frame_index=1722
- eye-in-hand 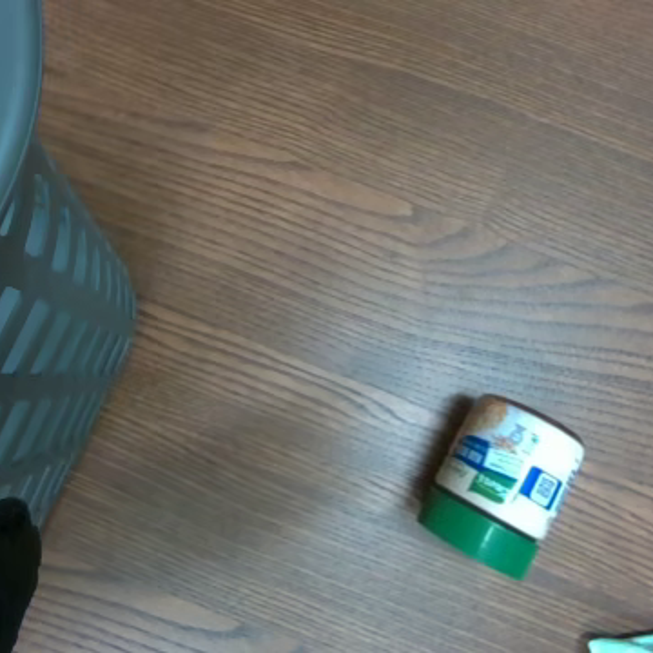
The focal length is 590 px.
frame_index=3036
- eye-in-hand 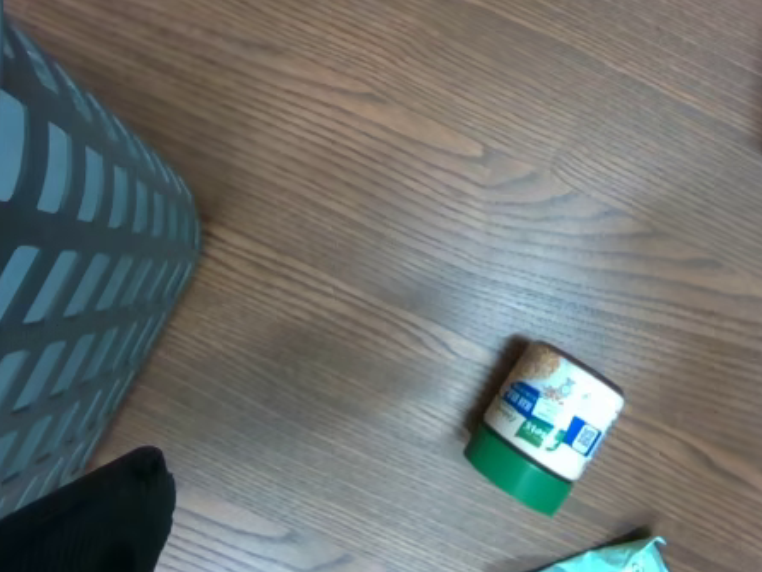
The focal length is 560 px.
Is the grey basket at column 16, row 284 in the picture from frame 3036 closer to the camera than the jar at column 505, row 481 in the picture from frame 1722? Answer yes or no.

Yes

